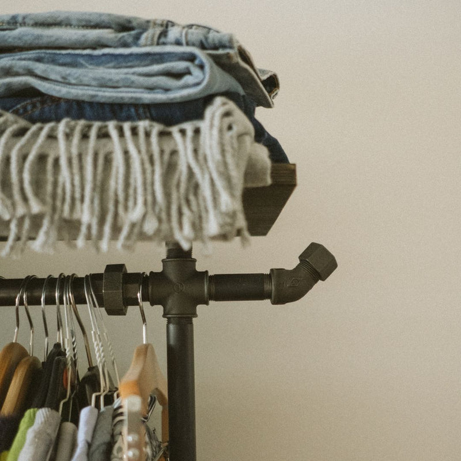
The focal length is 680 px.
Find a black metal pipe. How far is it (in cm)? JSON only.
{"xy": [240, 287], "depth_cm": 71.3}
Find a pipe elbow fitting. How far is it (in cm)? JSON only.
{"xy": [302, 274], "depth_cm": 71.9}
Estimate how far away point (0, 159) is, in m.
0.541
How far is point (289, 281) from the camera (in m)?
0.713
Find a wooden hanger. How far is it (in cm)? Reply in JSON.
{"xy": [146, 382], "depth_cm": 63.7}
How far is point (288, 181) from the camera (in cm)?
62.7
